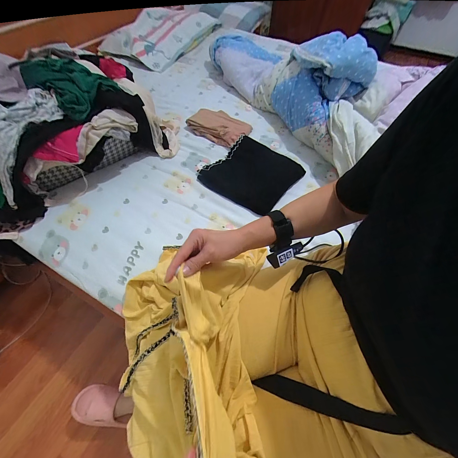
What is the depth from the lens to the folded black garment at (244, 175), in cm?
74.0
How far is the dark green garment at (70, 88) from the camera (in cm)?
63.0
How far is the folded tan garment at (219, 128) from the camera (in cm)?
88.4
